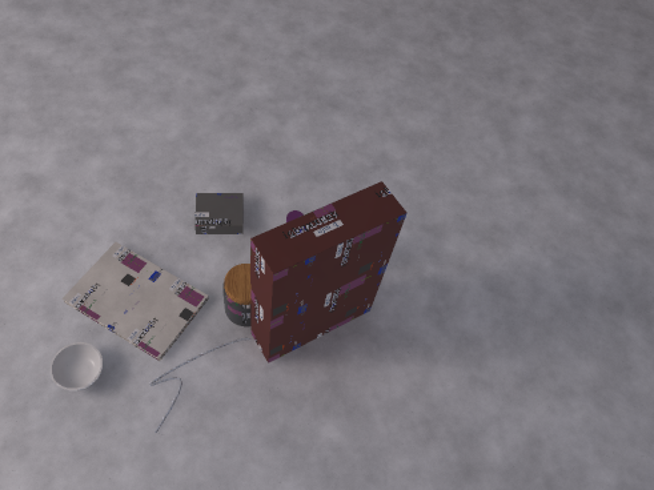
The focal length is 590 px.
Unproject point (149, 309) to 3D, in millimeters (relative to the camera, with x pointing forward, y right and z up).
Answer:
(996, -303, -111)

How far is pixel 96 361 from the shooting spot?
36.99 inches

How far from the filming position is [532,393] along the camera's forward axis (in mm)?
1003

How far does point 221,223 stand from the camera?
1090 millimetres

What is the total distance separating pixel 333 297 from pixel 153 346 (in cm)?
31.3

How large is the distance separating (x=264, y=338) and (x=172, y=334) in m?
0.17

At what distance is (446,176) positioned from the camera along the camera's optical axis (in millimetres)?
1245

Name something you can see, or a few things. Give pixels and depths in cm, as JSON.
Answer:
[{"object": "box", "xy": [321, 269], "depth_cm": 79.9}, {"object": "book", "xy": [136, 300], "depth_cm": 100.3}]

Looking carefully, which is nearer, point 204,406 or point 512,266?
point 204,406

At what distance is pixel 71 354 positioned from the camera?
940 mm

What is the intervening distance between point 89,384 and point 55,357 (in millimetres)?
75

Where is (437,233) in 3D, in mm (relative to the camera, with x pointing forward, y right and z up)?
(1163, 215, 21)

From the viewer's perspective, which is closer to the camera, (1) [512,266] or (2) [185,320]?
(2) [185,320]

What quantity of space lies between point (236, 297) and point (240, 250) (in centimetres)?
17.7

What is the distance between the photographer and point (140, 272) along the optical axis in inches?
40.66

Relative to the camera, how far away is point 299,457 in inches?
35.52

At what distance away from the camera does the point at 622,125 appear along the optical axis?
1382 millimetres

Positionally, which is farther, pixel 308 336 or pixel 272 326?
pixel 308 336
